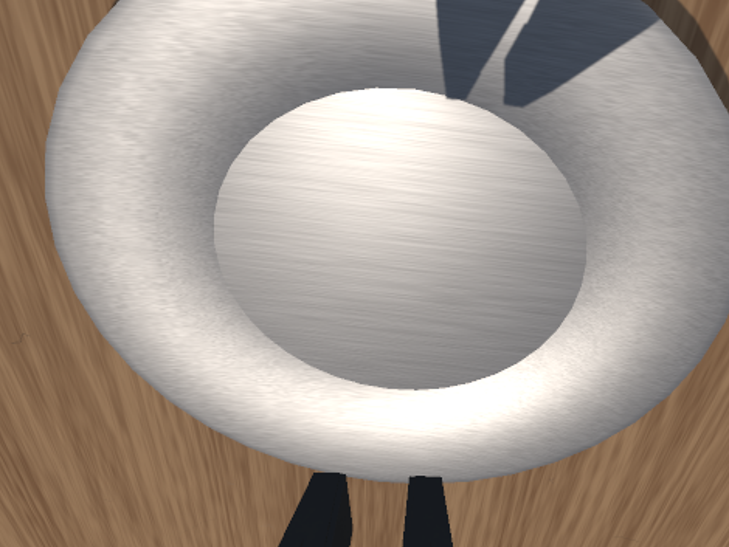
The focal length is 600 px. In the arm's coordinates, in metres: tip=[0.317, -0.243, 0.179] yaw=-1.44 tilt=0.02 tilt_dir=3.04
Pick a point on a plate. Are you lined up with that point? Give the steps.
Plate: at (397, 194)
Where the gripper would land: (423, 193)
Offset right in the picture ~ -0.008 m
Offset up in the picture ~ -0.001 m
Picture right, in the arm's axes = (cos(yaw), sin(yaw)) = (cos(-1.44), sin(-1.44)) = (0.130, -0.991)
Picture up, in the arm's axes = (-sin(yaw), cos(yaw)) = (0.991, 0.130)
Move = offset right * picture right + offset up * picture up = -0.008 * (0.130, -0.991) + (-0.001) * (0.991, 0.130) = (-0.002, 0.008) m
Target = tip + move = (0.317, -0.243) + (-0.002, 0.008) = (0.315, -0.235) m
Length of the move = sqrt((-0.002)**2 + 0.008**2) = 0.008 m
Lined up (within 0.02 m)? 0.008 < 0.02, so yes
